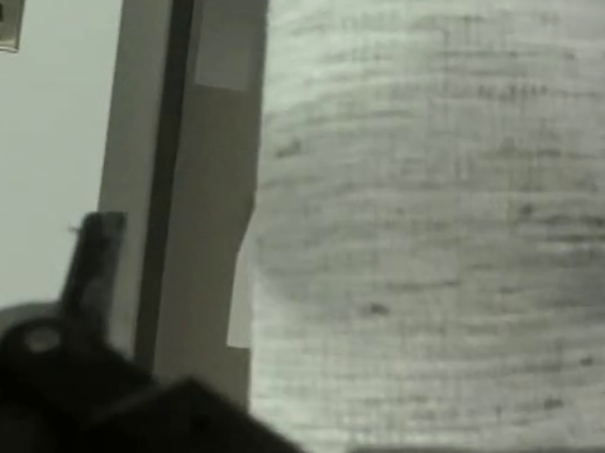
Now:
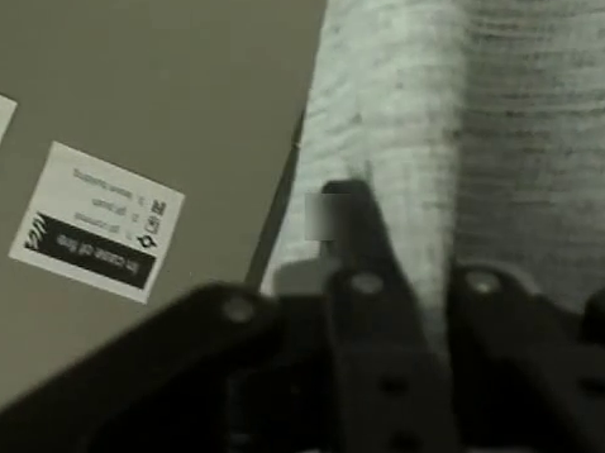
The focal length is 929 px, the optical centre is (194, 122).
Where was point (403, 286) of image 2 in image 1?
on the gripper
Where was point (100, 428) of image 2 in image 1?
on the gripper
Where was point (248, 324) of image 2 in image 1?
on the gripper
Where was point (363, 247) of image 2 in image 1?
on the gripper
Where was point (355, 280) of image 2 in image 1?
on the gripper
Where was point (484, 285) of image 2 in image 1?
on the gripper
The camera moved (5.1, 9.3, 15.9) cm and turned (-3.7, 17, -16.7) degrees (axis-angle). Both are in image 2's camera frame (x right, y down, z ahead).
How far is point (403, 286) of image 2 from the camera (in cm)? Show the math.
Match in image 1: it moves with the camera, so can't triangulate
Depth ≈ 12.6 cm
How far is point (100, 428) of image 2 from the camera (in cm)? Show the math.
Match in image 1: it moves with the camera, so can't triangulate
Depth ≈ 9.7 cm
